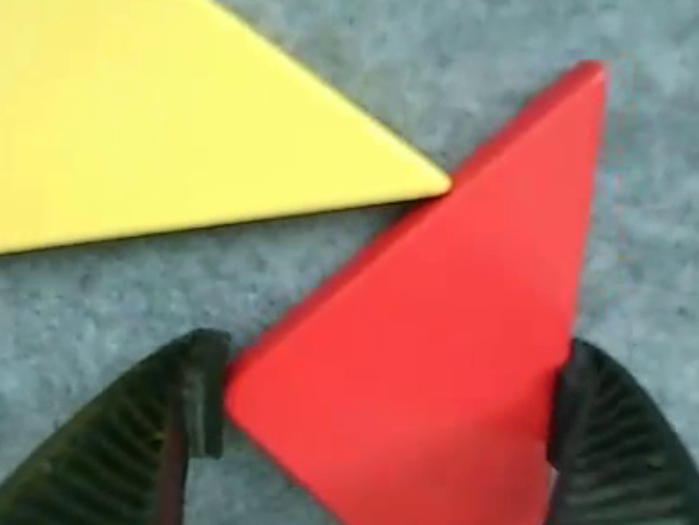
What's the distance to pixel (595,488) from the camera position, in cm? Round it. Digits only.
9
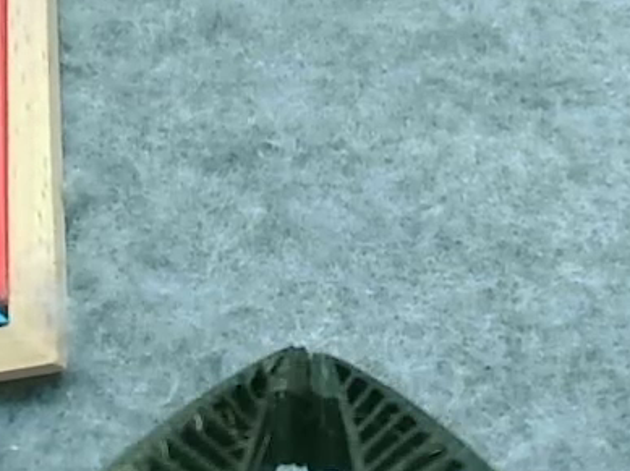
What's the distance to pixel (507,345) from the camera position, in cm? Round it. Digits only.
16
